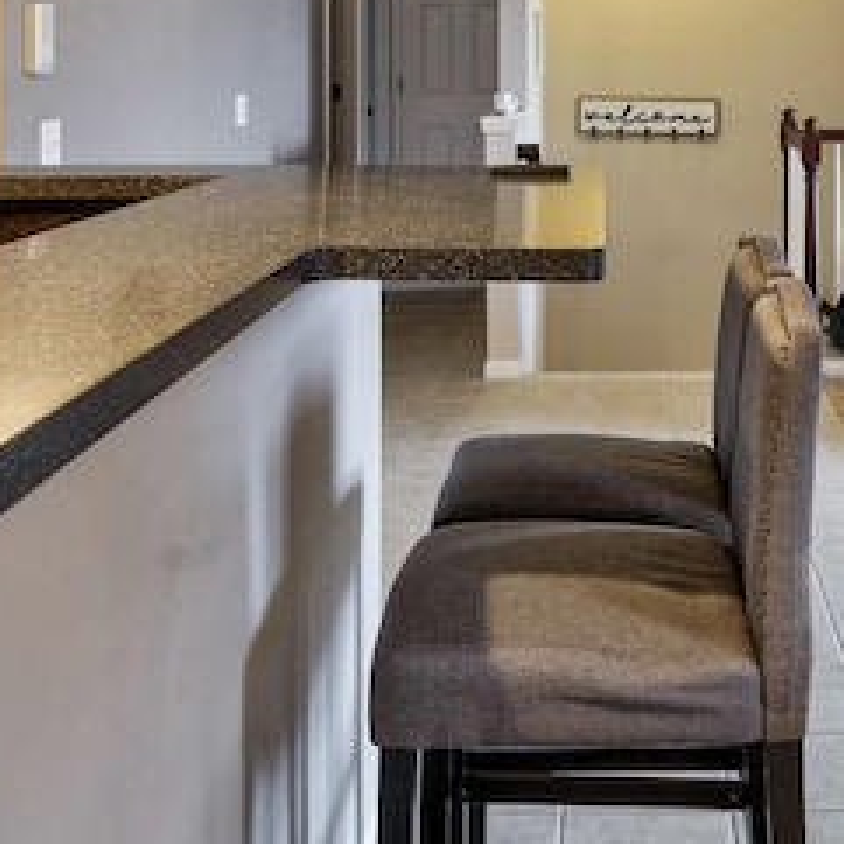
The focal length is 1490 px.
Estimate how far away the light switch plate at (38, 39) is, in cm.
350.2
